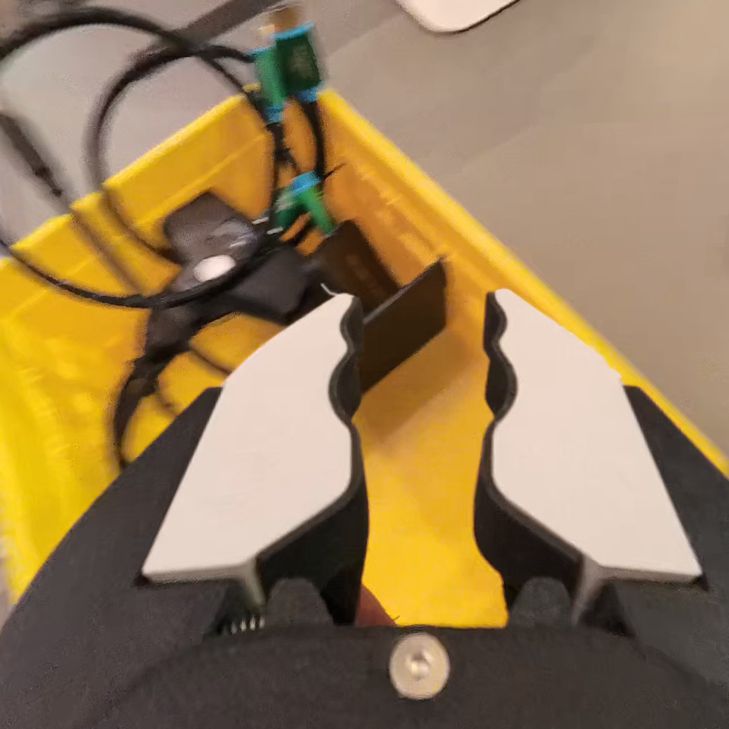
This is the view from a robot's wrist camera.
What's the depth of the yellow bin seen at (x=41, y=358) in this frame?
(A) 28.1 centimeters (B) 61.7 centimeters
A

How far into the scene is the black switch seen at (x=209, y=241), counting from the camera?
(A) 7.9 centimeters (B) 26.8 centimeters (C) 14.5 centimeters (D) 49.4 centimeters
B

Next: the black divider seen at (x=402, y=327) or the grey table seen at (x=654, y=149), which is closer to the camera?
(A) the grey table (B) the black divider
B

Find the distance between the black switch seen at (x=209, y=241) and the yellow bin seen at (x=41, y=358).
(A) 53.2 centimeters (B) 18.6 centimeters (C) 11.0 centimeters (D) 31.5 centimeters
C

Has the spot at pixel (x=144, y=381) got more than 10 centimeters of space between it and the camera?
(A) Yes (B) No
A

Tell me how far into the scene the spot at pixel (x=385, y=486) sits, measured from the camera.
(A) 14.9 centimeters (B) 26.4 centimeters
B

